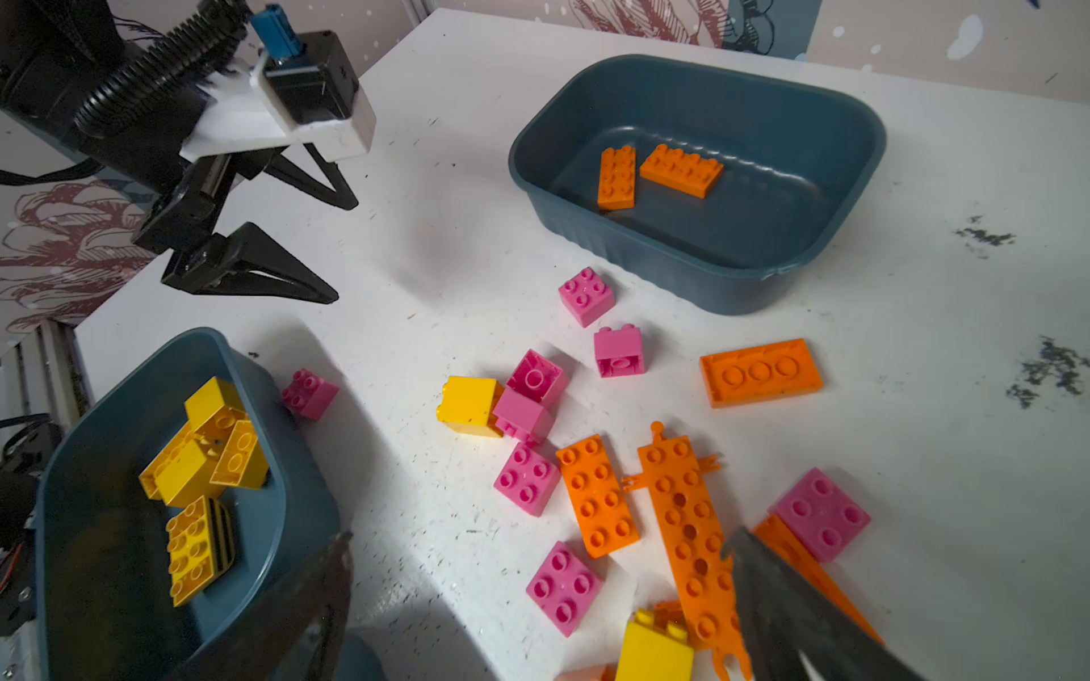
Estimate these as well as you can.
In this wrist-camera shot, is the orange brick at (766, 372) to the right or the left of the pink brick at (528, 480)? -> right
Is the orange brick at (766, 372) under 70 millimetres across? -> yes
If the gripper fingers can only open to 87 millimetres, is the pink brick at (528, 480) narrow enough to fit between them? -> yes
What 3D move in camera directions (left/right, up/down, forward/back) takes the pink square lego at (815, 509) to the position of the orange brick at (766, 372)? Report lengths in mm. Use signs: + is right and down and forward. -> [-1, -63, +43]
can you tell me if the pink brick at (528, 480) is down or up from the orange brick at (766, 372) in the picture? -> down
